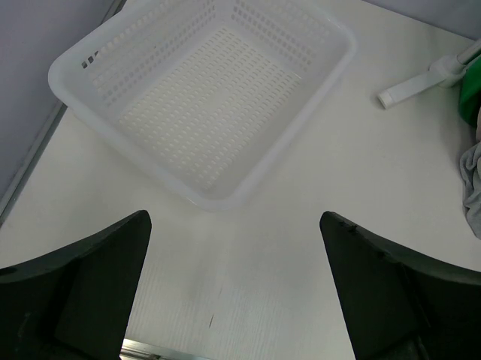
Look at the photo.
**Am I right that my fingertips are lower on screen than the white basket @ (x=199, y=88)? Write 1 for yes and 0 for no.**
1

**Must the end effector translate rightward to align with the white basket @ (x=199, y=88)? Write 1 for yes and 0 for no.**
0

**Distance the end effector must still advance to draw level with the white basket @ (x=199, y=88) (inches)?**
about 13.3 inches

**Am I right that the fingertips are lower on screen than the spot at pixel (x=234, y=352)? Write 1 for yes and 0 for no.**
0

